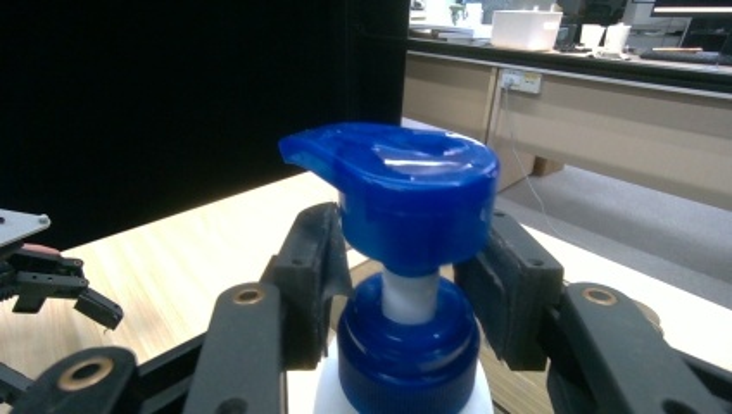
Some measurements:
[request] Give the depth of the point at (651, 104) relative to the camera.
[reply] around 4.0 ft
[request] Which object has the greater depth, the point at (437, 90) or the point at (119, 30)?
[reply] the point at (437, 90)
[request] Quick one: depth of the point at (156, 40)?
[reply] around 3.7 ft
[request] depth check: the point at (94, 181) beyond the point at (589, 116)? (yes/no)
[reply] no
[request] Guess how far the point at (273, 42) is from the lens.
[reply] around 4.5 ft
[request] How much is the distance from the point at (156, 40) to the point at (273, 42)?
[reply] around 1.3 ft
